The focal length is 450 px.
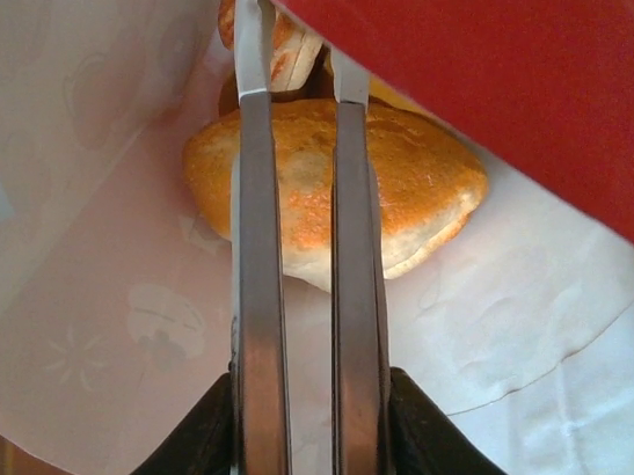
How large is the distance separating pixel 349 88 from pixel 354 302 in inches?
2.11

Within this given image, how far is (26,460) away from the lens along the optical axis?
58.0cm

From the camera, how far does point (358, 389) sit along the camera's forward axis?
0.076 meters

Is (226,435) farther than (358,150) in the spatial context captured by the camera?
No

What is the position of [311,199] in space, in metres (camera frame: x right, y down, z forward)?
(-0.002, -0.014, 0.173)

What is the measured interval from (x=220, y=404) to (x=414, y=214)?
12.0 centimetres

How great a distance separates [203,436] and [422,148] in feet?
0.448

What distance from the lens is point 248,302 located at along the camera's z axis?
0.080 m

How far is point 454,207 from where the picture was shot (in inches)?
7.09

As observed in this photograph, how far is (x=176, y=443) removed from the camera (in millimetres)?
63

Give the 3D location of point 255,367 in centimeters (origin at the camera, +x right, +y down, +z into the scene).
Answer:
(-1.0, 2.2, 7.6)

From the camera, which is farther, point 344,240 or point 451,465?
point 344,240

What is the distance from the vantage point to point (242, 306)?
0.262 ft

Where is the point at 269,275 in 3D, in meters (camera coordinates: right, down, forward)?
(-0.009, 0.007, 0.083)

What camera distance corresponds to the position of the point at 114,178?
18.6 cm

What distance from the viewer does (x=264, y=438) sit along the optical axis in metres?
0.068

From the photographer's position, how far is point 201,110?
22.0 cm

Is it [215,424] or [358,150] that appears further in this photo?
[358,150]

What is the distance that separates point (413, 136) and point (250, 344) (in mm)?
123

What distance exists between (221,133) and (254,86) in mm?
85
